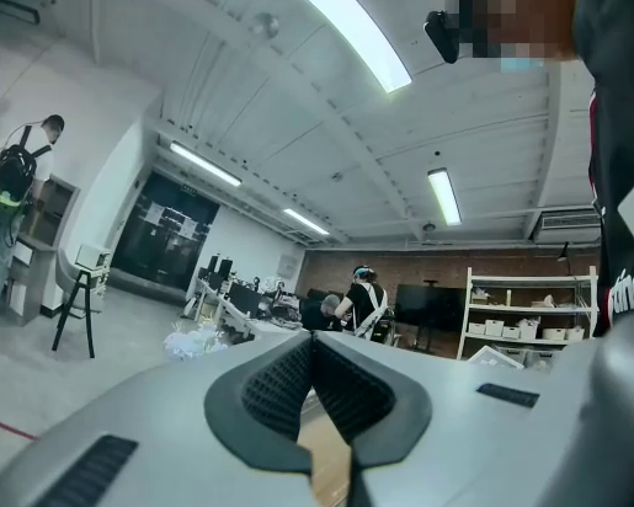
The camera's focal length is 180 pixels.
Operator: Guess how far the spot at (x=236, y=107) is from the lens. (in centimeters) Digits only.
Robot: 188.7
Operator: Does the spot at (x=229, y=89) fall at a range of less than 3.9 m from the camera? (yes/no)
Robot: yes
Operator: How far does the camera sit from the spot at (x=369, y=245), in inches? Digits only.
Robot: 201.5
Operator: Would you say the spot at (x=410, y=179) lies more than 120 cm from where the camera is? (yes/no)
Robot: yes
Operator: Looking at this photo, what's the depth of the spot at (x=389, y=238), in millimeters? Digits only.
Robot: 4815
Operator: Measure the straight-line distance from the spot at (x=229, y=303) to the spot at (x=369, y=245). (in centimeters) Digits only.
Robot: 400.3
